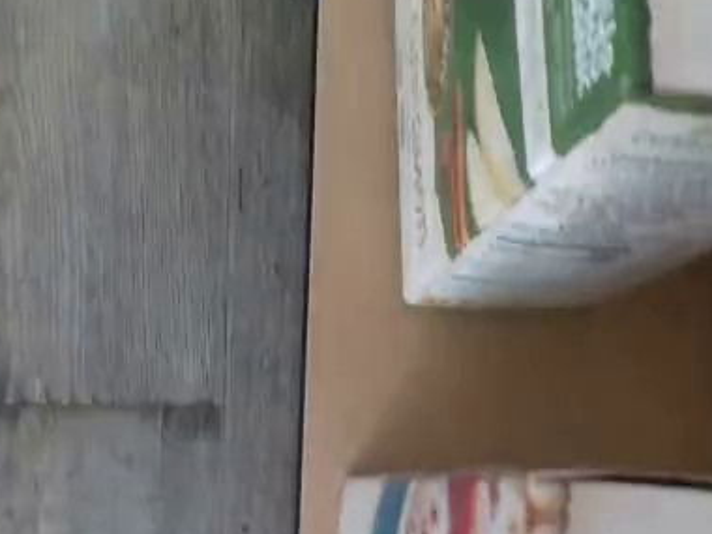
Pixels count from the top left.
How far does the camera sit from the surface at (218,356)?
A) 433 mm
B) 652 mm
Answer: A
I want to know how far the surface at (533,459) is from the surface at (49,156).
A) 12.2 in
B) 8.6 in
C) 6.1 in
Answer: B
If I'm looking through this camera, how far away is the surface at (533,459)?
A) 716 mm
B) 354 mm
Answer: B
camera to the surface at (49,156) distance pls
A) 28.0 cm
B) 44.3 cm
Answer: B
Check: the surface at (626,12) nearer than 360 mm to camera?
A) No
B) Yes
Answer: B
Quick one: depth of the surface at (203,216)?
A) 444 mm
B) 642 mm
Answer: A
